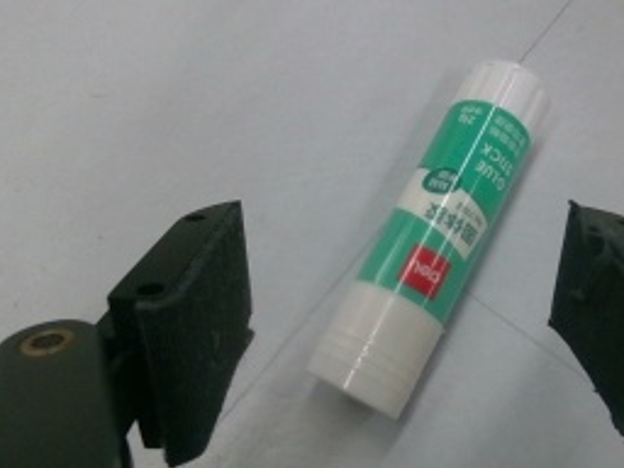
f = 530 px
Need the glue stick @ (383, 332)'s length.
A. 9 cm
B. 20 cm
A.
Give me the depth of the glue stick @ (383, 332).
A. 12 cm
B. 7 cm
A.
